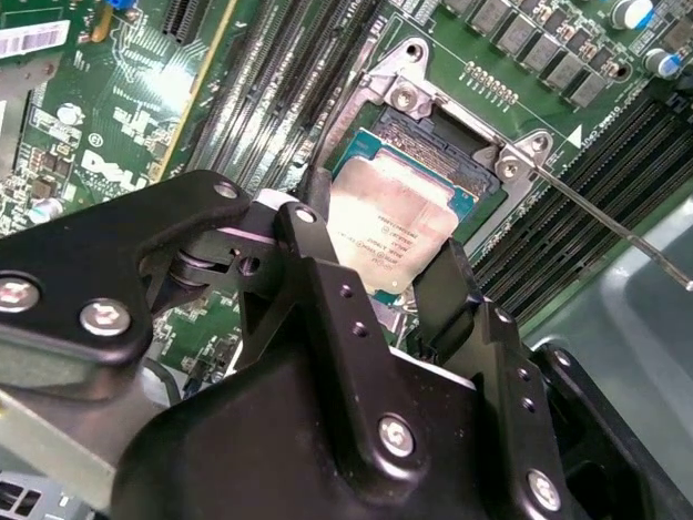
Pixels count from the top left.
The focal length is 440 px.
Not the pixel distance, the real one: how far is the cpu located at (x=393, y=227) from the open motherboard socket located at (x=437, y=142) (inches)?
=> 1.4 inches
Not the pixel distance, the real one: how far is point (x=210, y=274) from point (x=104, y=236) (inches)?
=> 1.2 inches
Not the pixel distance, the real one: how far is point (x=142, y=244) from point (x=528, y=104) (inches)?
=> 5.3 inches
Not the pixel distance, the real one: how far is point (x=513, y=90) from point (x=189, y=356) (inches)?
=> 7.6 inches
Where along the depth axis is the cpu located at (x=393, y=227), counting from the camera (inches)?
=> 5.9 inches
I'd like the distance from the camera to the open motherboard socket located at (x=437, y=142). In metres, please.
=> 0.156 metres
